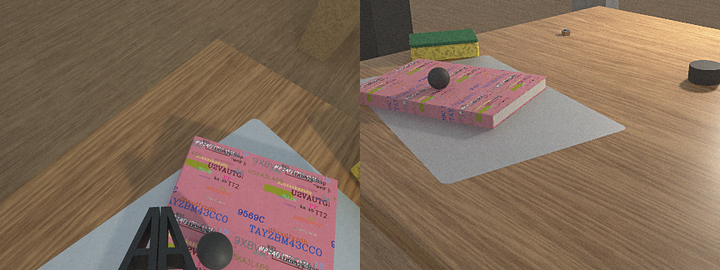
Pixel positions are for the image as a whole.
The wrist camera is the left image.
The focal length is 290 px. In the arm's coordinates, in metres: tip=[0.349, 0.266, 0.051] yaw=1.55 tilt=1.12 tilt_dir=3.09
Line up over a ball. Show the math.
Ball: pixel (214, 250)
Where the gripper would land if lowered straight down: (163, 265)
Gap right in the image ≈ 0.040 m
Gap up in the image ≈ 0.005 m
Image right, in the arm's axes = (cos(yaw), sin(yaw)) = (cos(1.55), sin(1.55)) = (0.021, 1.000)
Image up, in the arm's axes = (-sin(yaw), cos(yaw)) = (-1.000, 0.021)
Move = gap right × image right + gap up × image up = 0.040 × (0.021, 1.000) + 0.005 × (-1.000, 0.021) = (-0.004, 0.040) m
Goal = tip + move = (0.349, 0.266) + (-0.004, 0.040) = (0.345, 0.306) m
Length of the move = √((-0.004)² + 0.040²) = 0.040 m
Lined up already (within 0.02 m)? 0.040 ≥ 0.02, so no
